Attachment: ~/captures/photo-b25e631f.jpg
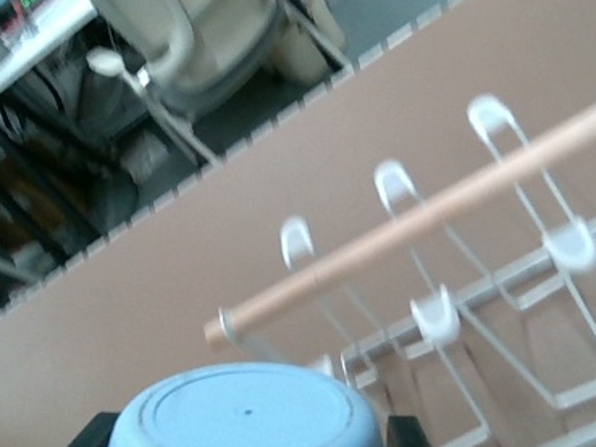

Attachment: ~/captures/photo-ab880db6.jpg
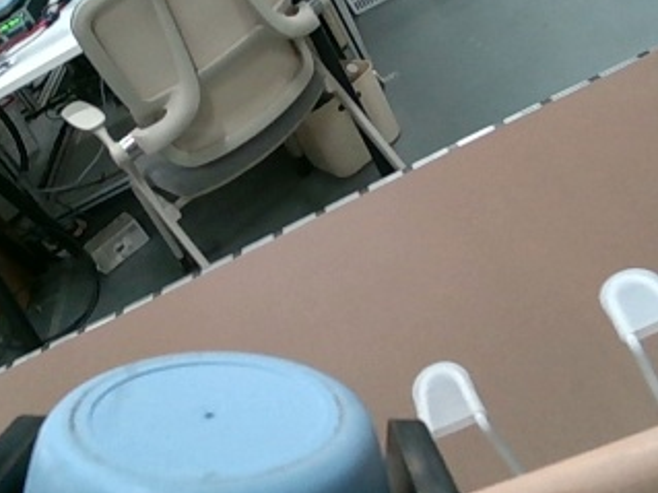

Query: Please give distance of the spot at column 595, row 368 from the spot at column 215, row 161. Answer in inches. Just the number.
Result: 50.2
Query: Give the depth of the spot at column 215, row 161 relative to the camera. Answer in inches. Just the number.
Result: 64.0
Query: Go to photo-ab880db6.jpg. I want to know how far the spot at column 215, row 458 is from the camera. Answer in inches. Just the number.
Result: 4.7
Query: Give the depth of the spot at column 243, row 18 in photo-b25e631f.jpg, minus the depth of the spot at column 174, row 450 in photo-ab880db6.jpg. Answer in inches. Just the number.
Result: 61.3
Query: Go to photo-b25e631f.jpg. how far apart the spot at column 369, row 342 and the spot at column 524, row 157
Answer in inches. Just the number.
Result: 9.3
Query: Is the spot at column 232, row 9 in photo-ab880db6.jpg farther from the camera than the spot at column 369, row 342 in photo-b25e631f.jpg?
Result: yes
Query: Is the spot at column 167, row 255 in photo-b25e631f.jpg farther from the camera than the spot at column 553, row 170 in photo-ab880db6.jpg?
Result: yes
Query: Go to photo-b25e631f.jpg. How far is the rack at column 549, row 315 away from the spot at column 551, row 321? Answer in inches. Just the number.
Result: 0.2
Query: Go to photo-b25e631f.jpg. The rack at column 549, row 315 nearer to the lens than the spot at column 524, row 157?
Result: no
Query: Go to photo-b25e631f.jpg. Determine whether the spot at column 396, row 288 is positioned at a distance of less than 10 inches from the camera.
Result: no
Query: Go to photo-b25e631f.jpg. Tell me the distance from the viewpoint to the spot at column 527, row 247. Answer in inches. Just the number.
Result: 18.4
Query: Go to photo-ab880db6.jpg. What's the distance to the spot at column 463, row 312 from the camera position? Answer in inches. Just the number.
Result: 19.7
